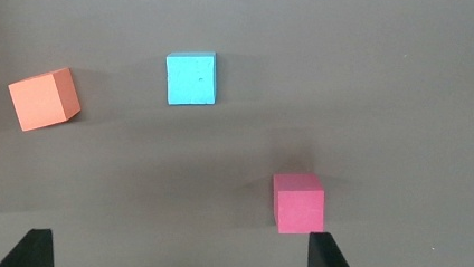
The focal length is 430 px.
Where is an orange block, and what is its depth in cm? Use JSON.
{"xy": [46, 101], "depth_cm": 53.8}
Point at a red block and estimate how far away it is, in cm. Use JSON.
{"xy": [300, 196], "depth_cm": 55.2}
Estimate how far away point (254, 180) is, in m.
0.611
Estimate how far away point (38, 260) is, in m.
0.137
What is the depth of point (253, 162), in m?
0.607
